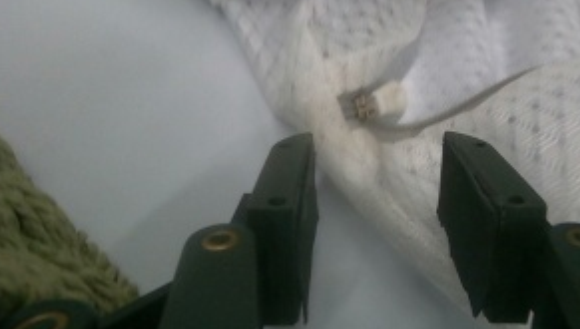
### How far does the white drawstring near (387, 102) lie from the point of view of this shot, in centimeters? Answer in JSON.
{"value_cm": 12.2}

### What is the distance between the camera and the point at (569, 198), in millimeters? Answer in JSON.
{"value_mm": 104}

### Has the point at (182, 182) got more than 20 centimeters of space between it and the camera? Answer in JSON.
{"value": false}

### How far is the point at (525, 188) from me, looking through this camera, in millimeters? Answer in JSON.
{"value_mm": 73}

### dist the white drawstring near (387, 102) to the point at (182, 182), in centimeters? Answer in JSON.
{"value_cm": 6.6}

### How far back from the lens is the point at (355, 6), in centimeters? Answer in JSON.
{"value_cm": 12.9}

